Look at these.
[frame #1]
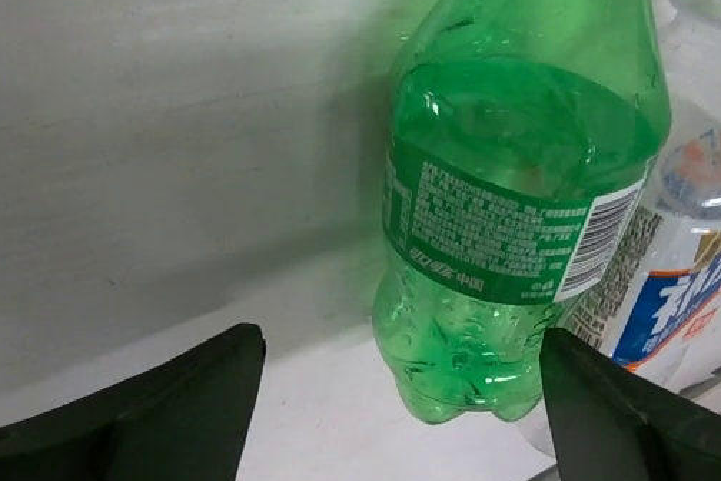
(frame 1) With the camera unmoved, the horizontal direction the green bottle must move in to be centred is left.
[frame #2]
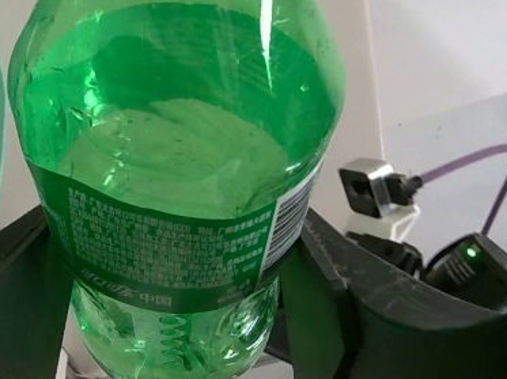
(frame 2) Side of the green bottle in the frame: left.
